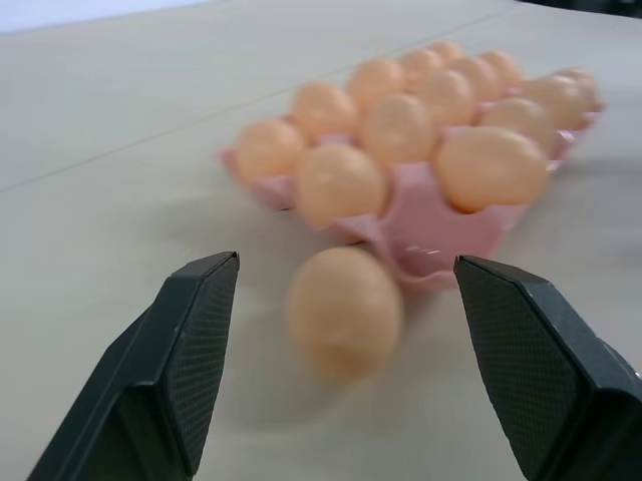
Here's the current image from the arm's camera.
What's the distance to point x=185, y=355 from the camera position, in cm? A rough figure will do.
6 centimetres
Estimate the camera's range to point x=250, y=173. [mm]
201 millimetres
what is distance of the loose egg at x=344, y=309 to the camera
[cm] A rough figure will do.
12 centimetres
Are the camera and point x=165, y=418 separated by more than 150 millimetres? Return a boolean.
false
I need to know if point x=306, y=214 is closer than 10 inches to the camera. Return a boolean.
true
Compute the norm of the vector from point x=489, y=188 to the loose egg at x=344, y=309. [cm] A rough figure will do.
9 centimetres
